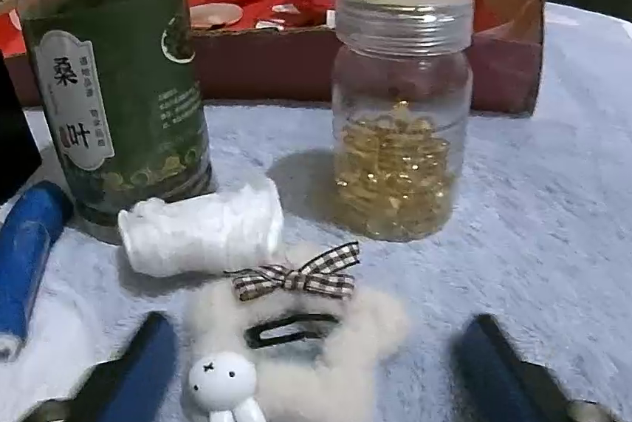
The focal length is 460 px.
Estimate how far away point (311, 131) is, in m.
0.205
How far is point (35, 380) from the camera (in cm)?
10.7
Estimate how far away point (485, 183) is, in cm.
17.1
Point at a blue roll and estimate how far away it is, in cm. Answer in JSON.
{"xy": [7, 296], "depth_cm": 11.7}
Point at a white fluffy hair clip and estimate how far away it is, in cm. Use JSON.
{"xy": [322, 400], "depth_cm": 9.5}
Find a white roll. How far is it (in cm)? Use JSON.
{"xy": [219, 233], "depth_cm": 12.7}
